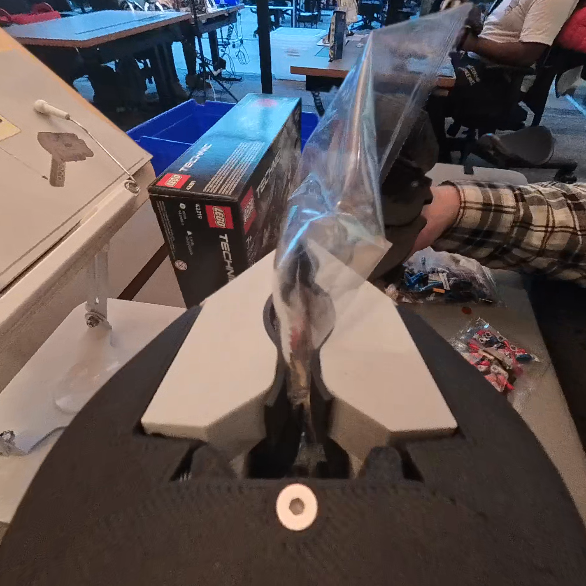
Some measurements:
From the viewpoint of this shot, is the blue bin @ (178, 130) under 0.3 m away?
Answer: Nope
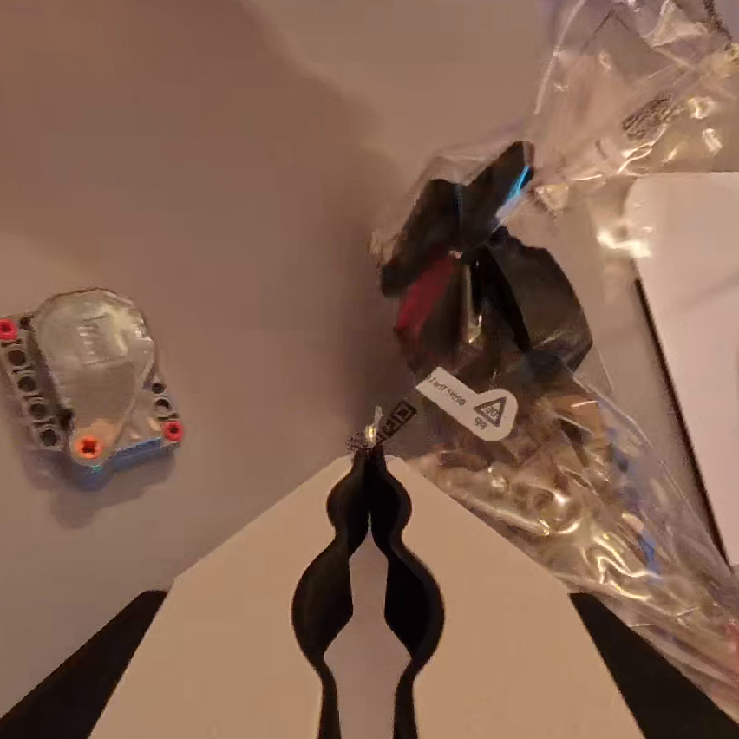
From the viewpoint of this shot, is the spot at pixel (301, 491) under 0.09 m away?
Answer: Nope
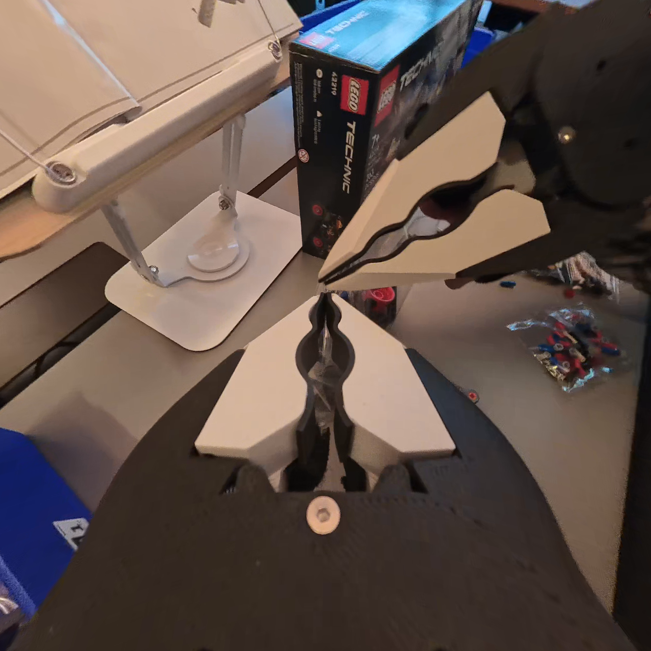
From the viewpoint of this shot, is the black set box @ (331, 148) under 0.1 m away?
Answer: Nope
